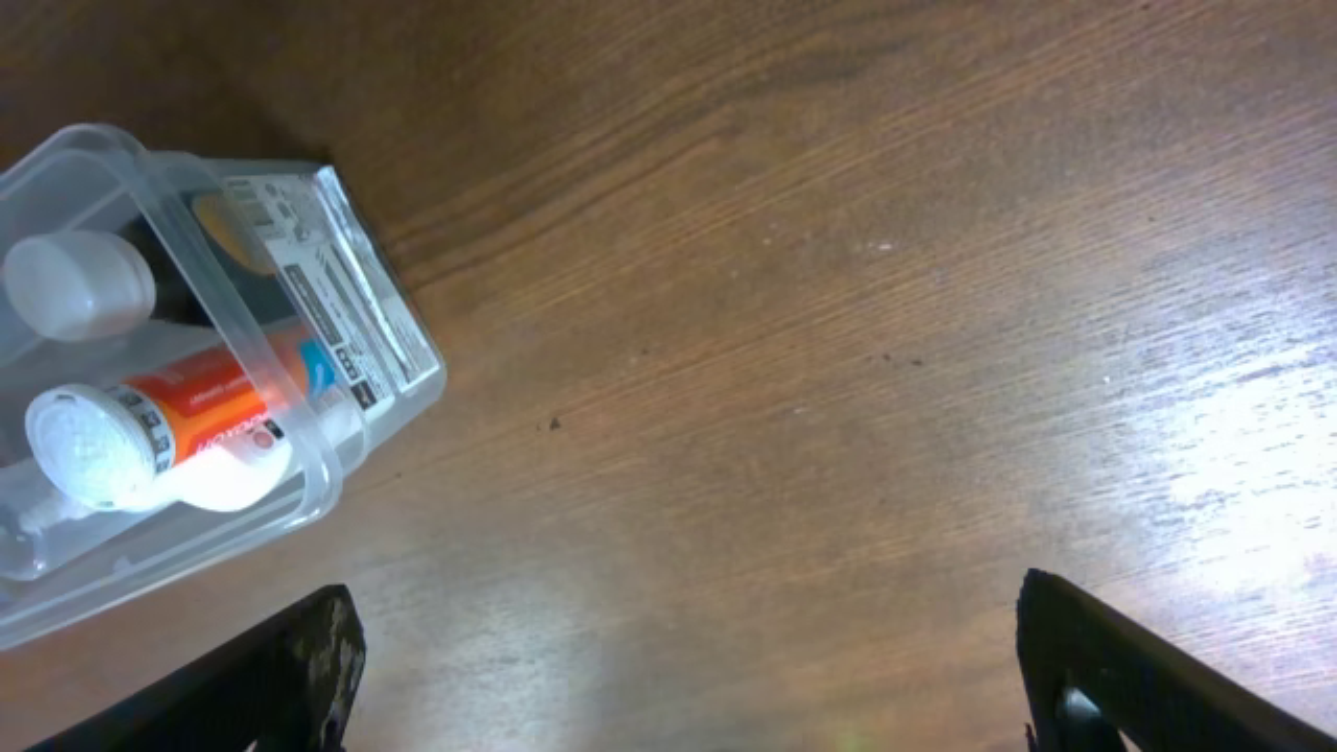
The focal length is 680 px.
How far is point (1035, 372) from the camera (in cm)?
24.7
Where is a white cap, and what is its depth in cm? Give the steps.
Position in the image: (80, 293)
Edge pixels: (71, 232), (87, 340)
Span in the image = √((87 - 71)² + (340 - 232)²) = 109 px
Real span ≈ 3.0 cm
Depth = focal length × real span / span in the image = 680 × 3.0 / 109 = 18.7 cm
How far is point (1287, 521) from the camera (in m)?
0.244
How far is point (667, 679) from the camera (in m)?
0.332
